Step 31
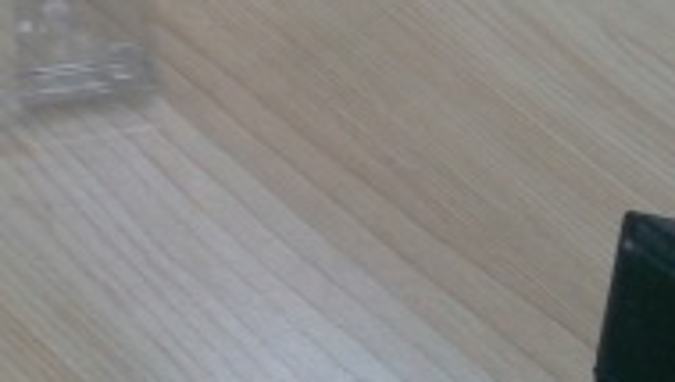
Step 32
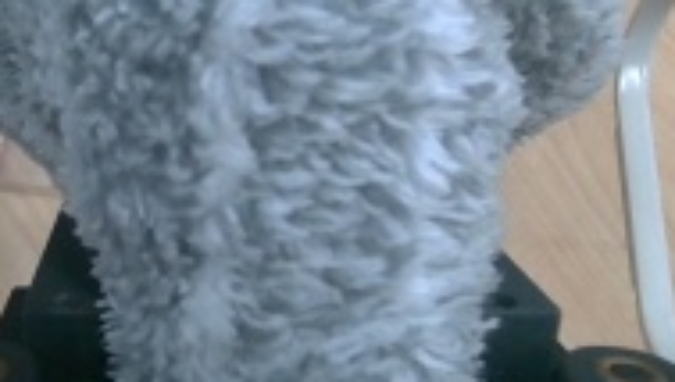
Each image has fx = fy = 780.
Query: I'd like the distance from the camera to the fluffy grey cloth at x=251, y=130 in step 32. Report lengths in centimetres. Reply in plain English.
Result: Depth: 6.3 cm.
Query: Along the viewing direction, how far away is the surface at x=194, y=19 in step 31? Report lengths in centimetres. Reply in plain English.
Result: 25.5 cm.
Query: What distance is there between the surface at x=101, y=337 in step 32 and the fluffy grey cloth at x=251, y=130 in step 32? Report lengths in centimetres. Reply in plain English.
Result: It's about 2.6 cm.
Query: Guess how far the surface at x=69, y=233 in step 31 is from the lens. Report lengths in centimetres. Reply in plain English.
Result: The depth is 20.7 cm.
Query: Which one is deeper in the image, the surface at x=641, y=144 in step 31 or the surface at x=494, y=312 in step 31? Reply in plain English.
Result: The surface at x=641, y=144 in step 31 is the more distant one.
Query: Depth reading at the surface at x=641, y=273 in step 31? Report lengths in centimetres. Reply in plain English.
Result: That's 9.3 cm.
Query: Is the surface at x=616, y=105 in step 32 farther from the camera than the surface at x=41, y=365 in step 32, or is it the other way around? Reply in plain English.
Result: The surface at x=616, y=105 in step 32 is further away.
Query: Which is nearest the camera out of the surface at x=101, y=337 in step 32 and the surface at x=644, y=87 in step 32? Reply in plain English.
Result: The closer one is the surface at x=101, y=337 in step 32.
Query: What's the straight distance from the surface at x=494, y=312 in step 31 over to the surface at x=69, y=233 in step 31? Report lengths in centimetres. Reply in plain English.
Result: I get 11.5 cm.
